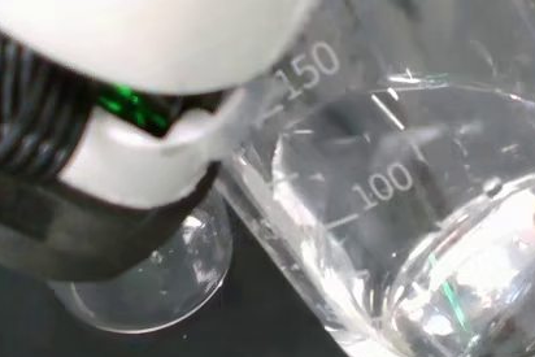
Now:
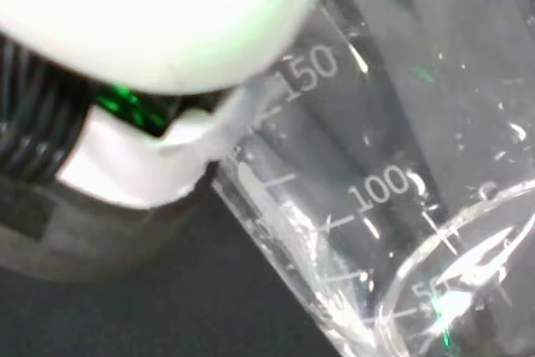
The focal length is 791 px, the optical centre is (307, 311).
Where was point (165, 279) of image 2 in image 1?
out of view
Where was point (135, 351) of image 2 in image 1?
out of view
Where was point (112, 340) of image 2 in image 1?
out of view
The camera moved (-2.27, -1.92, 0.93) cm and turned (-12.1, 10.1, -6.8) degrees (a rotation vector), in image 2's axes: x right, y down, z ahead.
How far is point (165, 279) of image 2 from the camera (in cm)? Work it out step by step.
In image 1: out of view, so can't triangulate
Depth by eye ≈ 23.7 cm
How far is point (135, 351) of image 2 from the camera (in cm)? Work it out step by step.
In image 1: out of view, so can't triangulate
Depth by eye ≈ 23.0 cm
